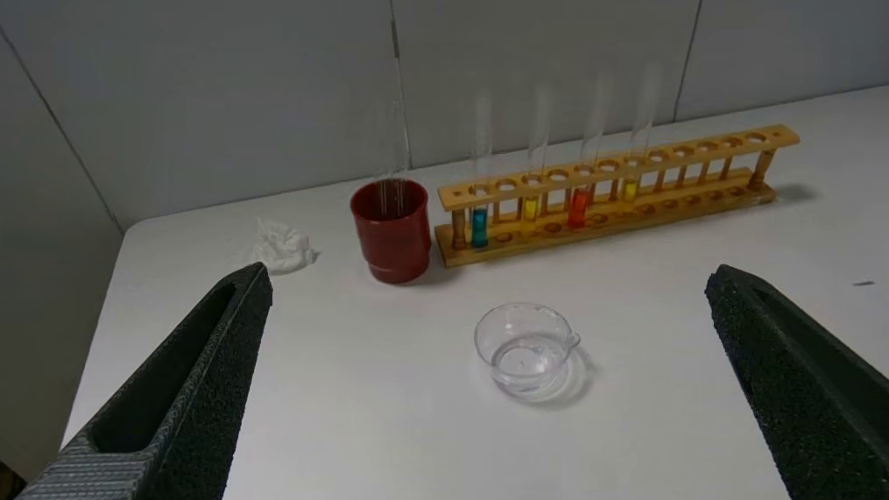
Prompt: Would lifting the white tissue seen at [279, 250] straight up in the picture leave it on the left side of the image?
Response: Yes

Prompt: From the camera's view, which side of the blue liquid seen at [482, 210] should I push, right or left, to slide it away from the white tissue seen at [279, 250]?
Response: Left

